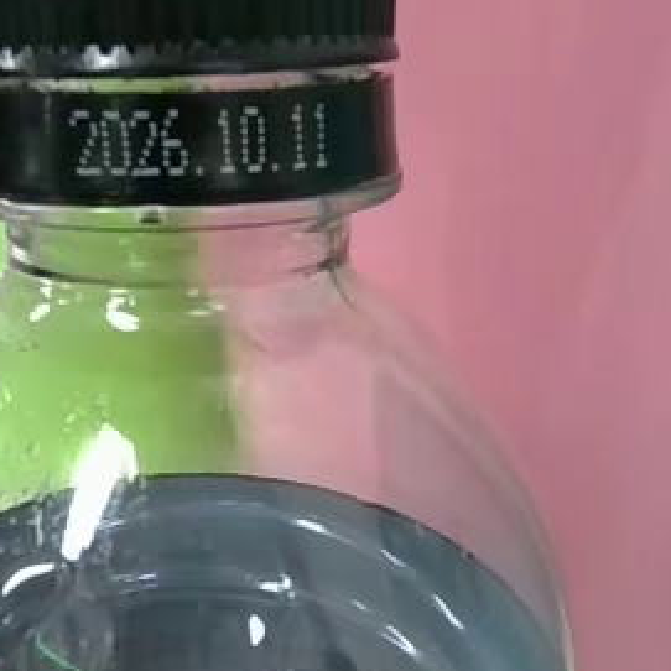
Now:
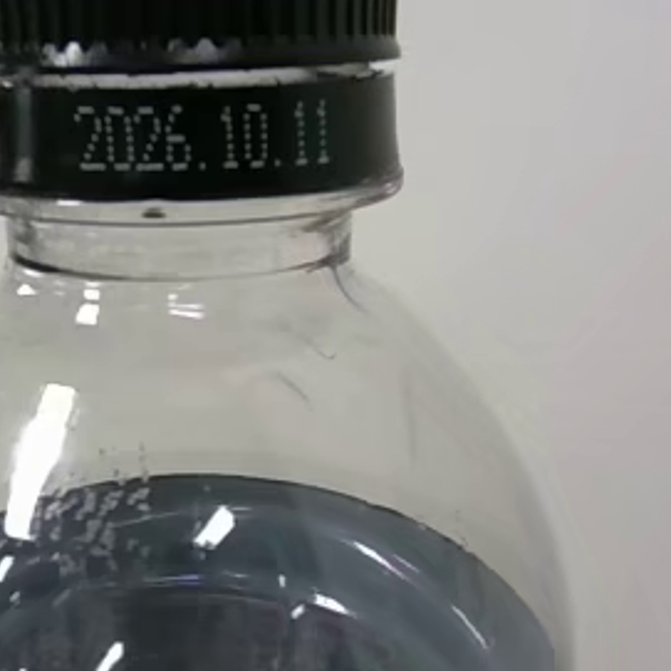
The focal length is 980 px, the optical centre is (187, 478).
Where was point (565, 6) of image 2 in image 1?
out of view
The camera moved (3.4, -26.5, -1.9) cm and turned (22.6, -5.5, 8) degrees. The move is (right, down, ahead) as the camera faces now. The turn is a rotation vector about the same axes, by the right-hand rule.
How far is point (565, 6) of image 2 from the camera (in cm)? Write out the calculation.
In image 1: out of view, so can't triangulate
Depth ≈ 22.6 cm
